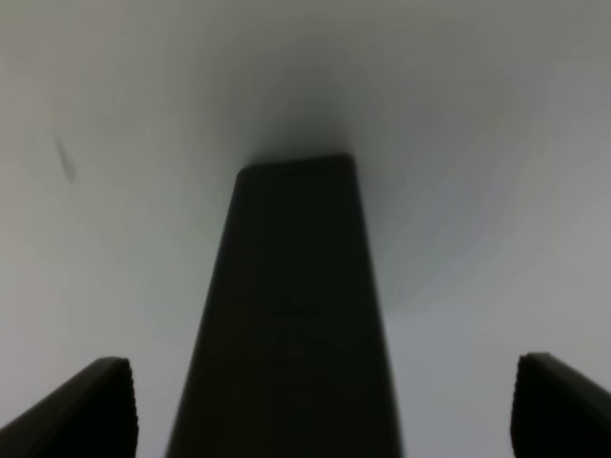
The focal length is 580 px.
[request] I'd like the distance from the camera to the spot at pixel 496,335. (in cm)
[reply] It's about 20.3 cm away.
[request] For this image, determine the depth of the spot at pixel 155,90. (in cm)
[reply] That's 15.3 cm.
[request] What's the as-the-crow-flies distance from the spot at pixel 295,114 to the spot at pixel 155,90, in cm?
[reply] Somewhere around 3.7 cm.
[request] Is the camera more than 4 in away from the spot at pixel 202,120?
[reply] Yep
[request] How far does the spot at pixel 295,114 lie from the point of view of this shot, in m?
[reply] It's roughly 0.157 m from the lens.
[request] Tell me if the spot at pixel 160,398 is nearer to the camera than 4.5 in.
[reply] Nope
